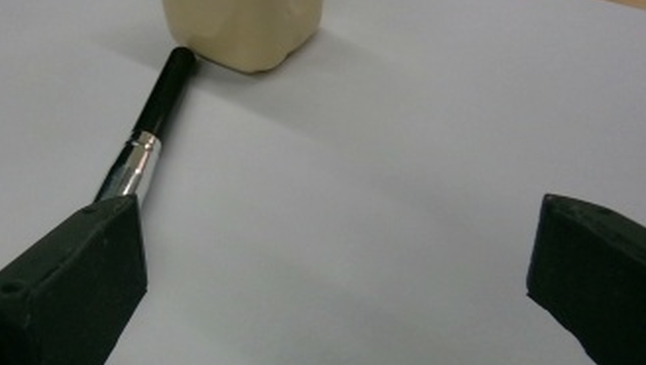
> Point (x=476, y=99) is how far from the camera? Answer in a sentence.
That's 25.6 centimeters.
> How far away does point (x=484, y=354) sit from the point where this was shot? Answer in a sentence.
I'd estimate 16.2 centimeters.
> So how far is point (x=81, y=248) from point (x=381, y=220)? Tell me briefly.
Around 14.7 centimeters, point to point.
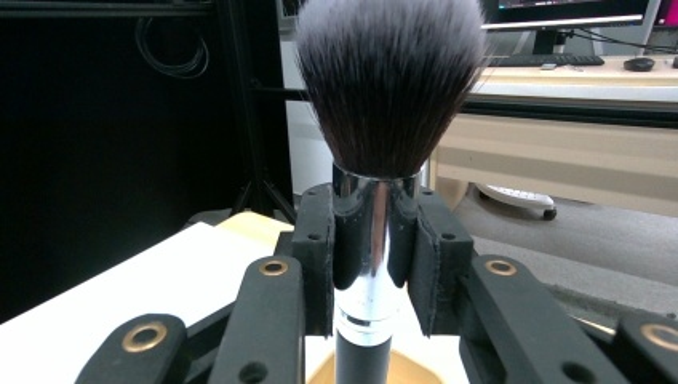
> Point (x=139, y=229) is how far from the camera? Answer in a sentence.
That's 136.4 centimeters.
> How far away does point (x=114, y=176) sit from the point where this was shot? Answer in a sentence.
I'd estimate 124.5 centimeters.
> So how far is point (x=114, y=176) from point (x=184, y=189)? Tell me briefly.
Around 28.4 centimeters, point to point.
